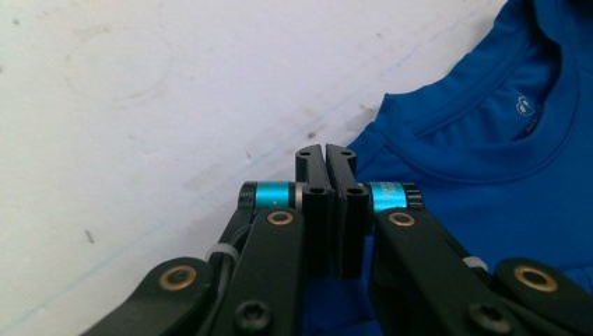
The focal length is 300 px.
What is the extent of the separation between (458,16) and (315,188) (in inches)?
7.01

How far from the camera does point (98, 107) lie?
0.136 metres

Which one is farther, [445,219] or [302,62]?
[302,62]

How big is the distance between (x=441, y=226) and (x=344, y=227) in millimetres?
23

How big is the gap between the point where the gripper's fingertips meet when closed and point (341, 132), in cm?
3.8

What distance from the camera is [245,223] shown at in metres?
0.082

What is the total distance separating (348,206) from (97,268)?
90 mm

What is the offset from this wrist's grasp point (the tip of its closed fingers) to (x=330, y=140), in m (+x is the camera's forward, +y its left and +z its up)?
(0.025, -0.006, 0.020)

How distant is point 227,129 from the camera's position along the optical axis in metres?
0.137

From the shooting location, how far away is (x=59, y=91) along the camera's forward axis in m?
0.138

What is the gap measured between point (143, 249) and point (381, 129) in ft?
0.336

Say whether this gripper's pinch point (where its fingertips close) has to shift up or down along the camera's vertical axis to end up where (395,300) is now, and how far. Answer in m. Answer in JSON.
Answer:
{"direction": "down", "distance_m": 0.023}

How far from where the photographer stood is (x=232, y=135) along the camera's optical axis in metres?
0.135

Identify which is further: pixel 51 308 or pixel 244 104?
pixel 244 104

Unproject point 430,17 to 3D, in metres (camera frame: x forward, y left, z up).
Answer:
(0.189, -0.084, 0.094)

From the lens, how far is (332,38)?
0.563 feet

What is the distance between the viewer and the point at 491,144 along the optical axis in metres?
0.129

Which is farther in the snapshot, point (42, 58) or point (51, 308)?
point (42, 58)

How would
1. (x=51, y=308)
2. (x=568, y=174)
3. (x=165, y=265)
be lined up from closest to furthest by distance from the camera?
(x=165, y=265)
(x=51, y=308)
(x=568, y=174)

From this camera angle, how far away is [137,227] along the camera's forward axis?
0.369 ft

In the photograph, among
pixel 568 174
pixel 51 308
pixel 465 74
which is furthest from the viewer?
pixel 465 74

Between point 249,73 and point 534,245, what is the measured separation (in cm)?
14.0

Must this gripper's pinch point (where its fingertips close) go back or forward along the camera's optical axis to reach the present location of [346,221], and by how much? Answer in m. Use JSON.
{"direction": "back", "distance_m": 0.033}

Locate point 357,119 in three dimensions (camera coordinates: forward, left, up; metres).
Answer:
(0.145, -0.029, 0.023)

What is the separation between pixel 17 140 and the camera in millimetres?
125

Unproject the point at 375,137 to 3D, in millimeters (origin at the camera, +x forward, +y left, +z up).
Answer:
(123, -32, 12)

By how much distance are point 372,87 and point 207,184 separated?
9.5 cm
